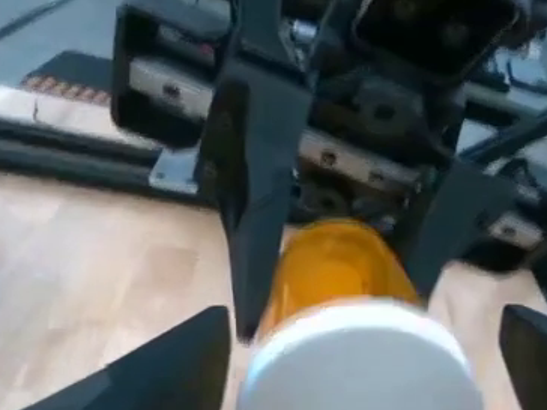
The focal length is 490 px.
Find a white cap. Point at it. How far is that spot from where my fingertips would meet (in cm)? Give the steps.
Where the fingertips would meet: at (369, 329), depth ≈ 11.0 cm
White cap: at (358, 398), depth ≈ 8.3 cm
Forward = object depth − fingertip depth = 8.3 − 11.0 = -2.7 cm
Right of the fingertips ≈ -0.4 cm
Down from the fingertips ≈ 0.7 cm
Straight-line distance = √(forward² + right² + down²) = √((-2.7)² + (-0.4)² + 0.7²) = 2.8 cm
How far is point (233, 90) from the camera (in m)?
0.151
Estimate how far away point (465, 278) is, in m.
0.526
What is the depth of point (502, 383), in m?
0.424
